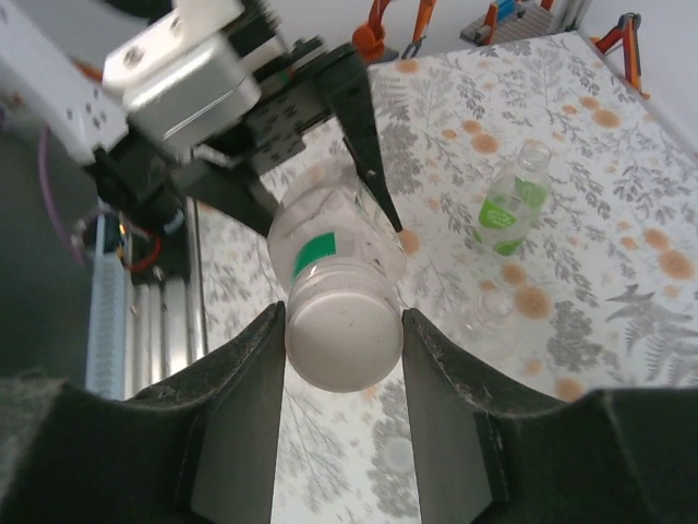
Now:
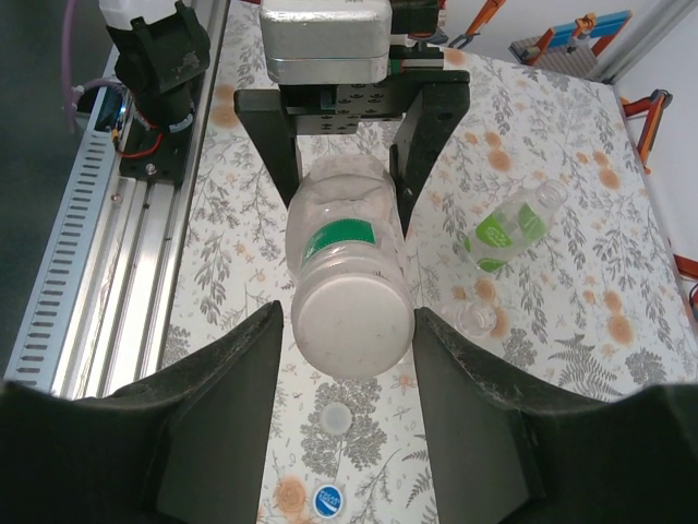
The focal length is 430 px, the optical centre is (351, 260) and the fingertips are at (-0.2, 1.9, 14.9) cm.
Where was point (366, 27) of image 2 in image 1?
[211, 68]
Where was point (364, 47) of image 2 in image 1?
[222, 83]
